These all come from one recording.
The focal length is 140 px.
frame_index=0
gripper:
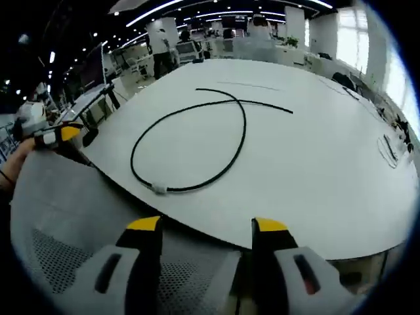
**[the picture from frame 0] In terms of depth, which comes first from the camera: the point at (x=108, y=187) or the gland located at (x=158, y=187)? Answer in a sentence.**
Pretty sure it's the gland located at (x=158, y=187).

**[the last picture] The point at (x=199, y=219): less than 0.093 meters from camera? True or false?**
false

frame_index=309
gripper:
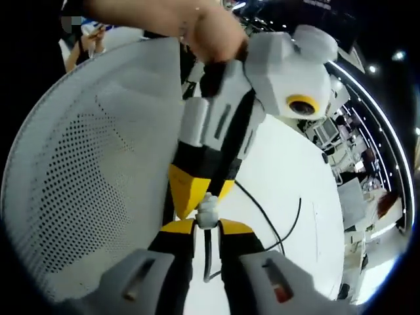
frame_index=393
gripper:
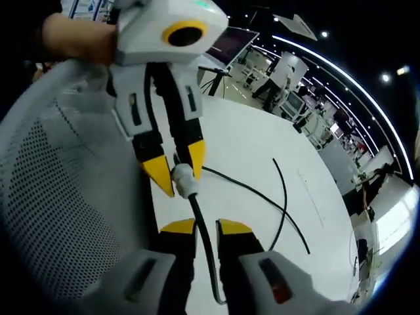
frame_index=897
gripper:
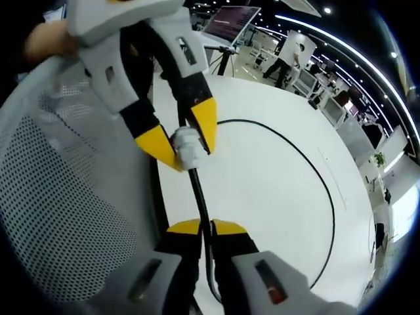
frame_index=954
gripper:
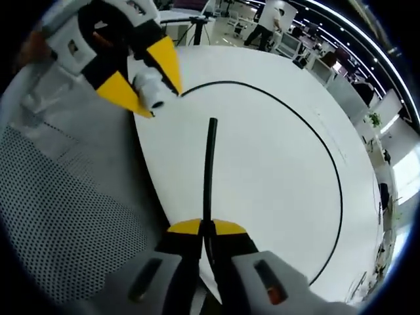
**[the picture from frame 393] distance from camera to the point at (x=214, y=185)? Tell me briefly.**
0.309 meters, roughly.

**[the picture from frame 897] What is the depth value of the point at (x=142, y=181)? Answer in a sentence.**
It's roughly 0.212 meters from the lens.

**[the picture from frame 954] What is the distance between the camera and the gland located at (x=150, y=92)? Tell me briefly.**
Somewhere near 0.074 meters.

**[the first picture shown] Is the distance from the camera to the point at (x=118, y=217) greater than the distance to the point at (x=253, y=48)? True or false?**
false

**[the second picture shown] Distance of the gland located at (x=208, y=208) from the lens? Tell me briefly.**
About 0.113 meters from the camera.

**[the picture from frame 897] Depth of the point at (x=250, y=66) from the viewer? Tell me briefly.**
Approximately 3.782 meters.

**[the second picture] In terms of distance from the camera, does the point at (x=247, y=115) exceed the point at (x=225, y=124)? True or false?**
true

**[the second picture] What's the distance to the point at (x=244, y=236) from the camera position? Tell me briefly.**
Maybe 0.079 meters.

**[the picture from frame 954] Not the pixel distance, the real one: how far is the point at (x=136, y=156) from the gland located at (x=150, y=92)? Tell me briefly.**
Close to 0.166 meters.

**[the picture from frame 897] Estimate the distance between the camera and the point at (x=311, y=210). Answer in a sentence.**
It's roughly 0.259 meters from the lens.

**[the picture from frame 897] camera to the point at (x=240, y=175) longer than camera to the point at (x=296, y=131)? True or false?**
false

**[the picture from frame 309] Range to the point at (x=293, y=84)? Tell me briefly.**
0.068 meters.

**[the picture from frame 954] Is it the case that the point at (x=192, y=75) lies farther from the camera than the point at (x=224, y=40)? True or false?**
false

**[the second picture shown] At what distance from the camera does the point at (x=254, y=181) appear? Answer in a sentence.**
It's about 0.364 meters away.

